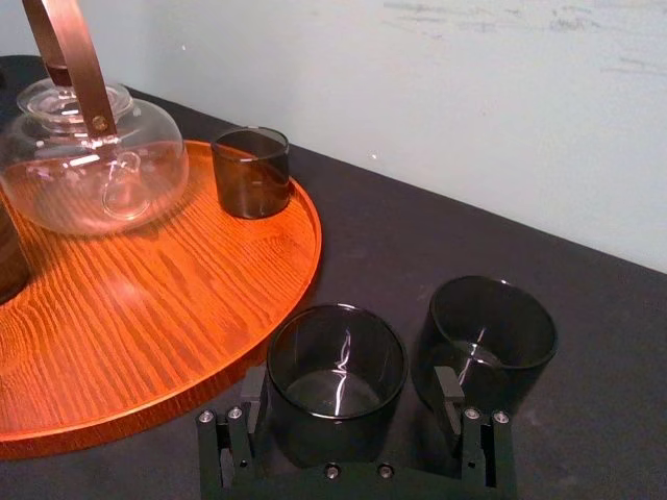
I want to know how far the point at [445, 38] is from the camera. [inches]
14 inches

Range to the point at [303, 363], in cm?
24 centimetres

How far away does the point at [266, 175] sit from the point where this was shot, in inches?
13 inches

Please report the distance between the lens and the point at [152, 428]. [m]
0.21 metres

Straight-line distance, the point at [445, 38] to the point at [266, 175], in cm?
20 centimetres

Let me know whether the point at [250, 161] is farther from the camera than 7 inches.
yes

